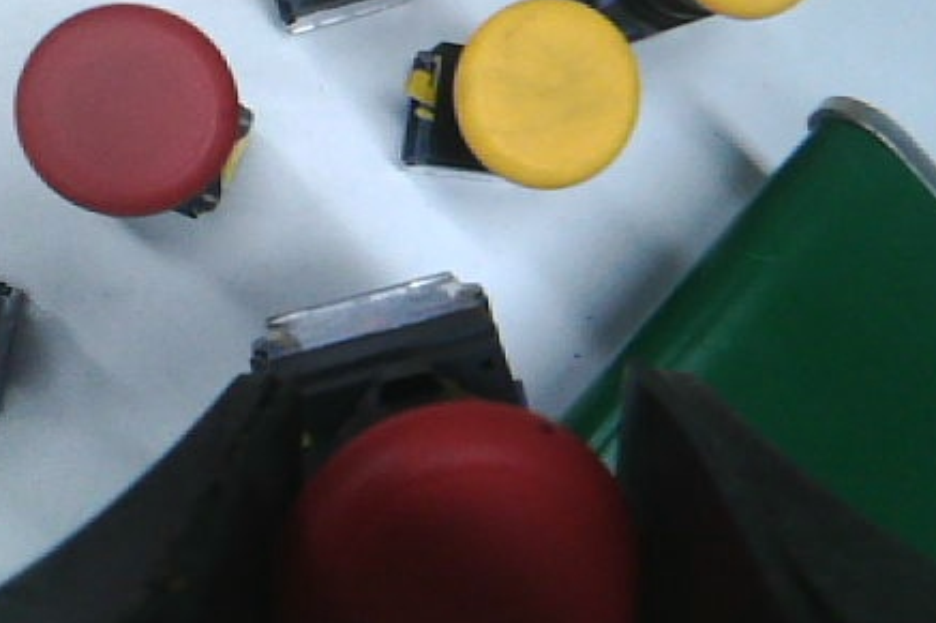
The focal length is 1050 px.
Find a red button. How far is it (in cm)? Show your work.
Position in the image: (457, 561)
Opposite edges: (279, 582), (635, 582)
Size in pixels = 635 - 279 = 356 px
Actual size: about 3.5 cm
Depth = focal length * actual size / size in pixels = 1050 * 3.5 / 356 = 10.3 cm
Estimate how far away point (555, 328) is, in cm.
28.6
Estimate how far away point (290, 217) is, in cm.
27.0
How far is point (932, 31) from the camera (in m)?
0.313
